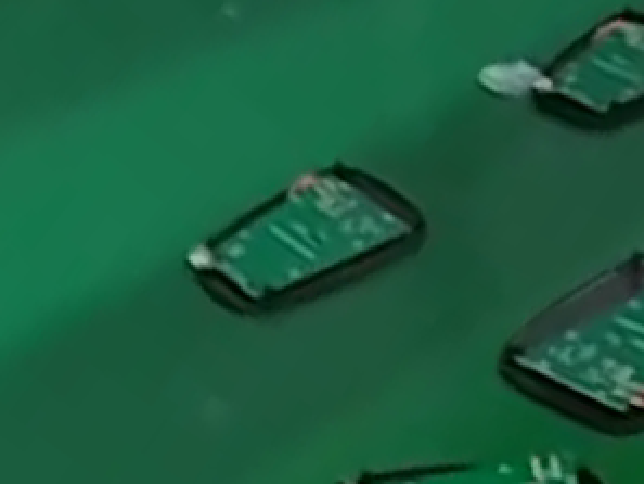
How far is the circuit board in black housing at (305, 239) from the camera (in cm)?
66.5
